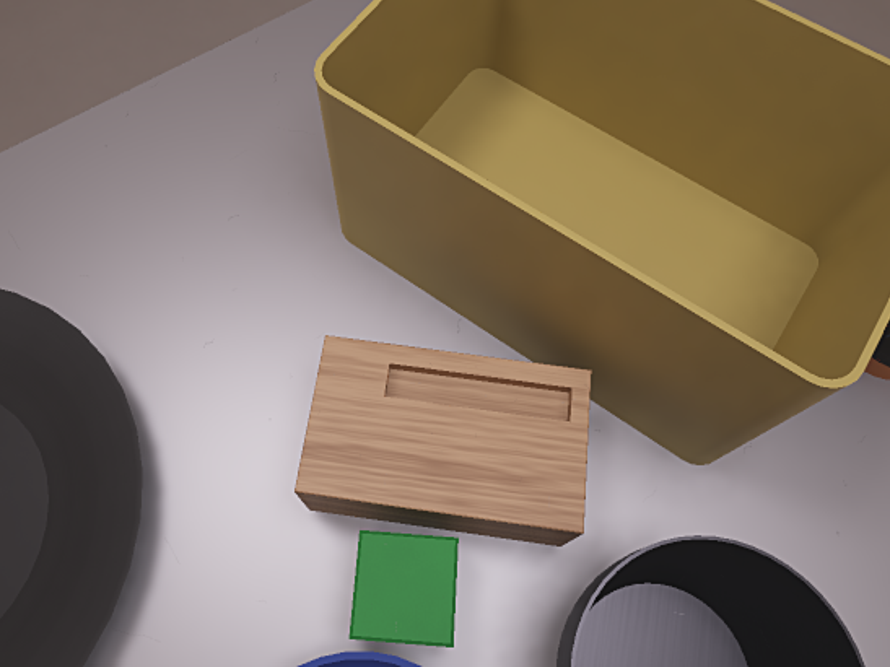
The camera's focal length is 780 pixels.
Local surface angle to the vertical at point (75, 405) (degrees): 66
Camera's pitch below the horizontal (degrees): 69
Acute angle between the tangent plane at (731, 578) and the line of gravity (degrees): 10
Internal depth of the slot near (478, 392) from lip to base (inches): 0.3
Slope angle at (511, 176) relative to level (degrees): 0
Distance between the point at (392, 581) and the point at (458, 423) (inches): 2.8
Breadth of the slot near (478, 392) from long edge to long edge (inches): 0.6
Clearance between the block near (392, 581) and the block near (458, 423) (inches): 0.3
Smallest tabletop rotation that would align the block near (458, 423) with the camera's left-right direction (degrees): 7
